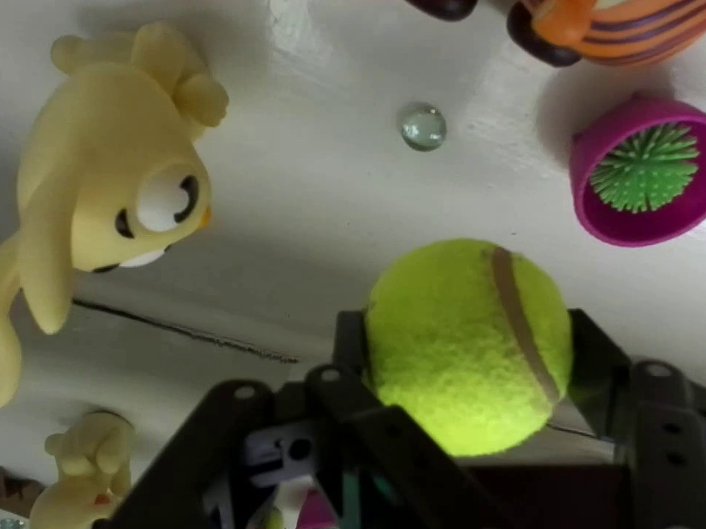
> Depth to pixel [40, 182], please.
5.5 inches
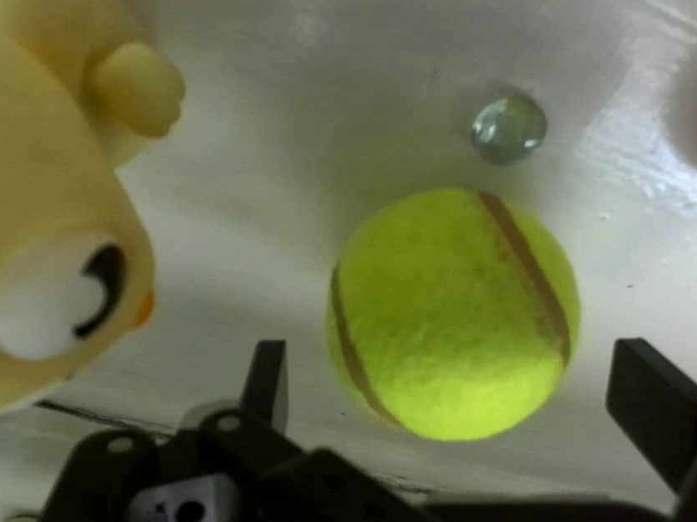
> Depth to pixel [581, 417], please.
9.8 inches
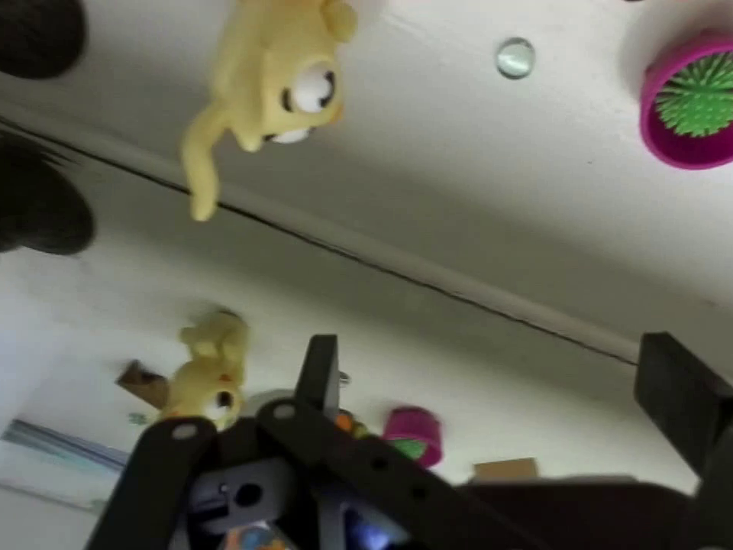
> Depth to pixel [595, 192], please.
12.8 inches
